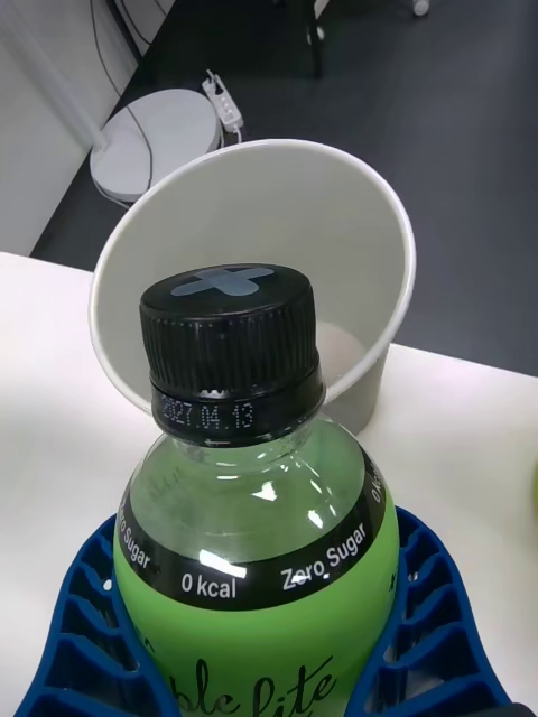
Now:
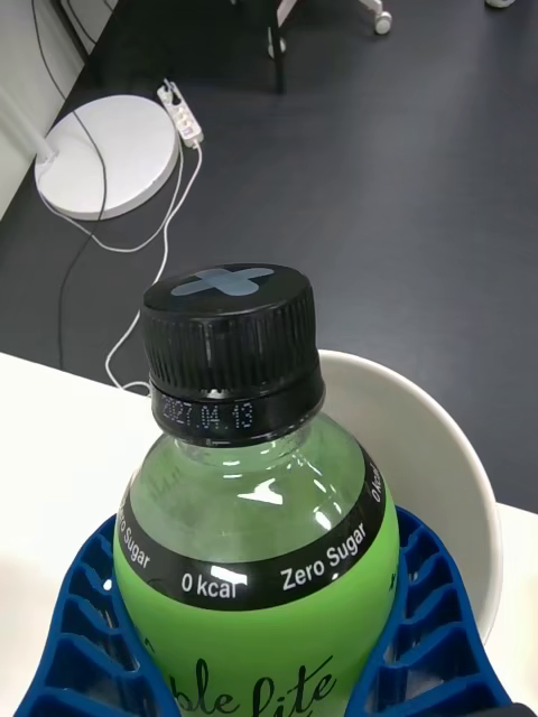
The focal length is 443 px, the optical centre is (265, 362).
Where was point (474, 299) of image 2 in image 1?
[508, 262]
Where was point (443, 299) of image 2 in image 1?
[475, 263]
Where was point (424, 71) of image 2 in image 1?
[462, 46]
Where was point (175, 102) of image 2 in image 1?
[218, 92]
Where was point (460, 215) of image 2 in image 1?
[495, 182]
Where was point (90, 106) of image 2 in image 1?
[141, 101]
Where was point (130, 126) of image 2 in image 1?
[176, 115]
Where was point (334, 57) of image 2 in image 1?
[372, 41]
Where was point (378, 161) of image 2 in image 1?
[412, 135]
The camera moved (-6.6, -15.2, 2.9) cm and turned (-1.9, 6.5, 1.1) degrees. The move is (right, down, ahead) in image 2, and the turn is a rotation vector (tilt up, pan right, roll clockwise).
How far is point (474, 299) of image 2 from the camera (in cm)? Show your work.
Same point in image 1: (508, 262)
Lens distortion: small
Corrected for the turn = (508, 262) rotated by (1.9, -6.5, -1.1) degrees = (446, 248)
Disparity in y = 248 − 299 = -51 px
Pixels from centre = 248 − 362 = -114 px
Depth = (focal length × move down − pixels from centre × move ahead) ÷ disparity = (443 × (-15.2) − (-114) × 2.9) ÷ (-51) = (-6733.6 − (-330.6)) ÷ (-51) = -6403 ÷ (-51) = 125.5 cm
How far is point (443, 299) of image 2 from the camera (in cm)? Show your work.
Same point in image 1: (475, 263)
Lens distortion: small
Corrected for the turn = (475, 263) rotated by (1.9, -6.5, -1.1) degrees = (416, 249)
Disparity in y = 249 − 299 = -50 px
Pixels from centre = 249 − 362 = -113 px
Depth = (focal length × move down − pixels from centre × move ahead) ÷ disparity = (443 × (-15.2) − (-113) × 2.9) ÷ (-50) = (-6733.6 − (-327.7)) ÷ (-50) = -6405.9 ÷ (-50) = 128.1 cm
